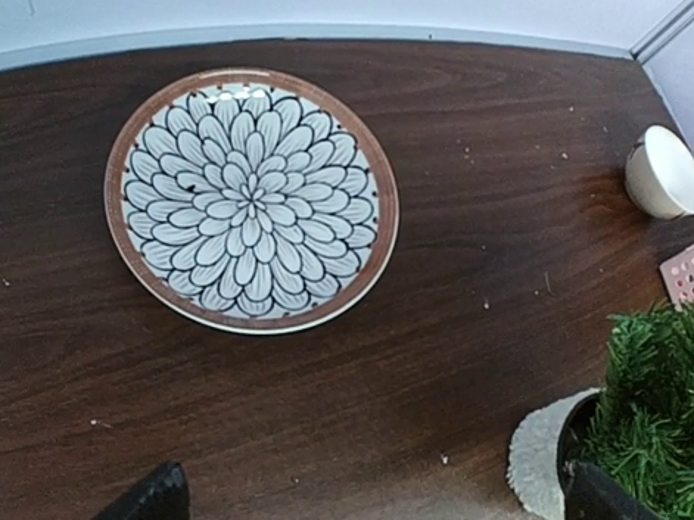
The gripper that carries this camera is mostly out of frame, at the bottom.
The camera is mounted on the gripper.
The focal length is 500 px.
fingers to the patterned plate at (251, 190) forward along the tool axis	274 mm
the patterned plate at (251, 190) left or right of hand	left
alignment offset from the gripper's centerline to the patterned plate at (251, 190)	94 mm left, then 28 mm down
